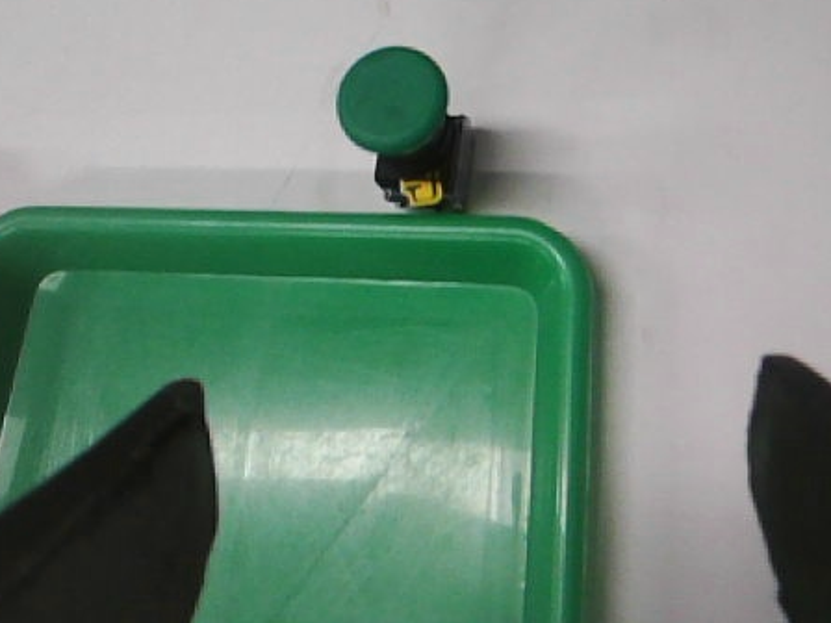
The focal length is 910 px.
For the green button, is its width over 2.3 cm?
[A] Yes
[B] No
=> A
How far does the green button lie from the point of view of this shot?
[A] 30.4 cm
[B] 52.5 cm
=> A
